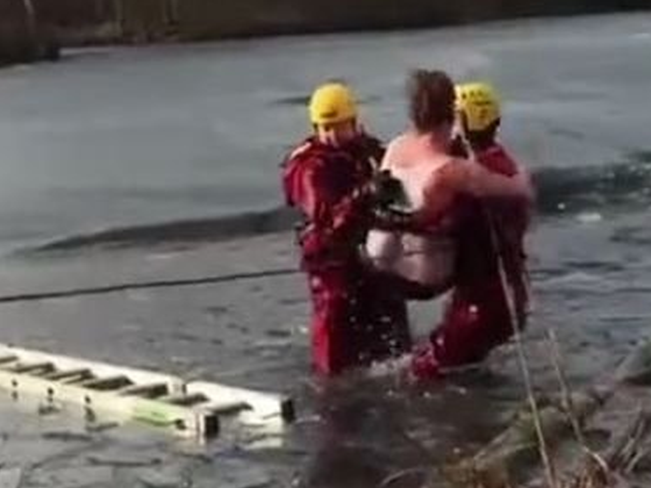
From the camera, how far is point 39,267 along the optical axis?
13839mm

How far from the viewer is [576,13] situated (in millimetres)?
60047

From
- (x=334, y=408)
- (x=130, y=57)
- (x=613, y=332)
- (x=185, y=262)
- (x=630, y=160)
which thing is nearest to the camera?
(x=334, y=408)

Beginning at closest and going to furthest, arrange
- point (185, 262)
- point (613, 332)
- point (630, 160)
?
point (613, 332), point (185, 262), point (630, 160)

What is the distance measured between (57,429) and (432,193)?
196 centimetres

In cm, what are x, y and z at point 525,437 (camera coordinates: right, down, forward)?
(67, 66, 702)

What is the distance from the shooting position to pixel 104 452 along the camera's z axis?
27.7 ft

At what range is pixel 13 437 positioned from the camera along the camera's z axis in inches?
344

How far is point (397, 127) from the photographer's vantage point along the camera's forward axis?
73.0 feet

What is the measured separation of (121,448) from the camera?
8.48 meters

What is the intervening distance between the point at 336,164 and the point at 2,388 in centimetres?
196

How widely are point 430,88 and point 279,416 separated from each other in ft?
5.49

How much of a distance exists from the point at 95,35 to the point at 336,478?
43.2 meters

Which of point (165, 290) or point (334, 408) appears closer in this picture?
point (334, 408)

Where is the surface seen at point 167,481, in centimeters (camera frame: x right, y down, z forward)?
(-62, 93, 792)

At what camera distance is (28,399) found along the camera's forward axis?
31.0 ft

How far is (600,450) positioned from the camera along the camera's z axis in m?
7.18

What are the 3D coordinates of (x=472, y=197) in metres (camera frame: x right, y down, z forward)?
(0.65, -0.21, 9.07)

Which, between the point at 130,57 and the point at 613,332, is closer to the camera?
the point at 613,332

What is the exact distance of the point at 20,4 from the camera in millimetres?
49104

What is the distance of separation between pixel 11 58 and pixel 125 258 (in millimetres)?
28675

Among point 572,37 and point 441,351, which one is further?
point 572,37

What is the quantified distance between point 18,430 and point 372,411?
5.15 ft
